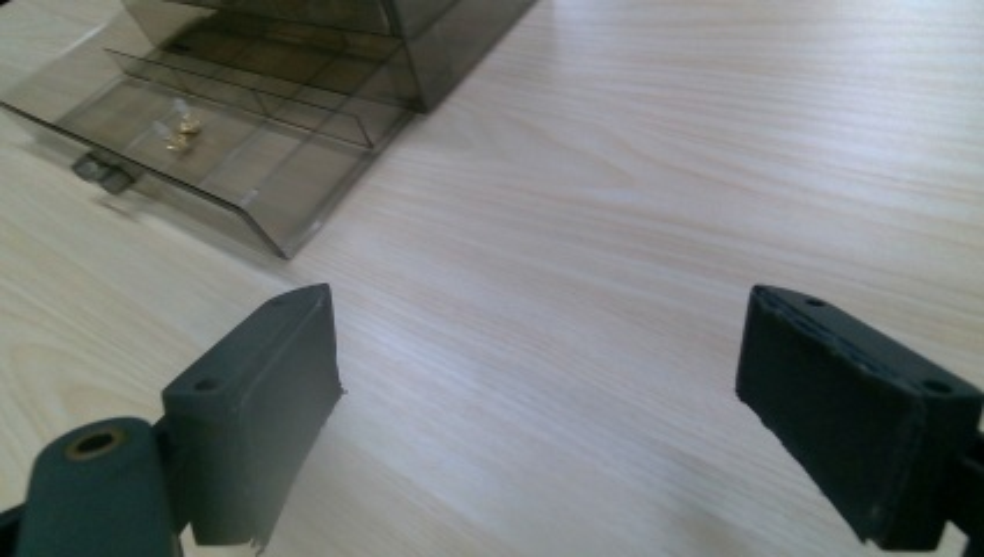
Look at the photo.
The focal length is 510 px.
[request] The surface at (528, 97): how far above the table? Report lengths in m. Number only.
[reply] 0.000
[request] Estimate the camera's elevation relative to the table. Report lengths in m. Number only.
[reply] 0.143
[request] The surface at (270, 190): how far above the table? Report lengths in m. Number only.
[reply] 0.026
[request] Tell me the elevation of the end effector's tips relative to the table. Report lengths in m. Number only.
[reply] 0.048
